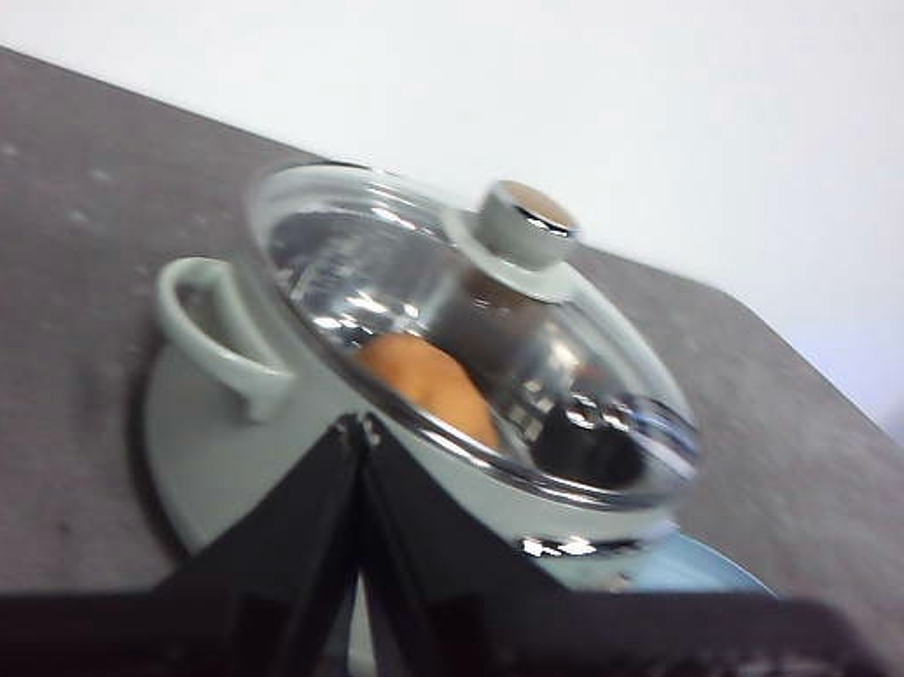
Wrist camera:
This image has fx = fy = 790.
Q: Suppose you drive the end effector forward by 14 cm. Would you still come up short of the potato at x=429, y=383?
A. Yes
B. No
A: A
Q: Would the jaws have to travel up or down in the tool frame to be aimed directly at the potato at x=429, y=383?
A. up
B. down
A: B
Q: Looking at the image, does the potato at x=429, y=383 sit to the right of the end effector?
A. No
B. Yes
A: B
